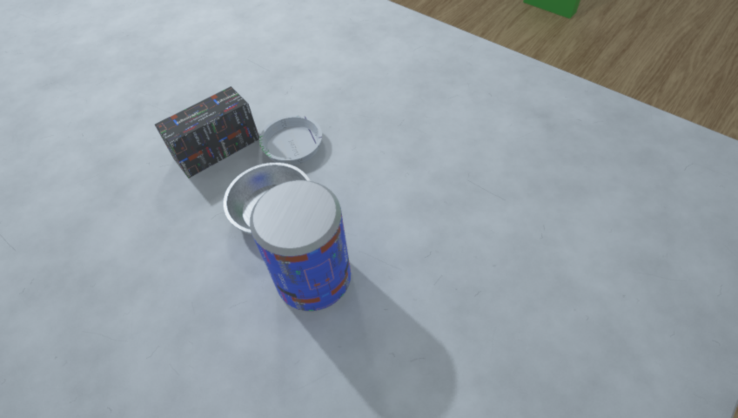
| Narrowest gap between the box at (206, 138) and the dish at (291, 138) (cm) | 0.6 |
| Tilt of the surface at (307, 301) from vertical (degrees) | 0 |
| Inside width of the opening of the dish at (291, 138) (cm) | 6.7 |
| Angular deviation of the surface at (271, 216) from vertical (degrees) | 90 |
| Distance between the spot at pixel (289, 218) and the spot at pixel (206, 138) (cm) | 21.4 |
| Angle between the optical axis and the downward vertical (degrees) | 36 |
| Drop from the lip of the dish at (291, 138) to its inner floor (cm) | 1.1 |
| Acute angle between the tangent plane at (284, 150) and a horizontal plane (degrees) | 0 |
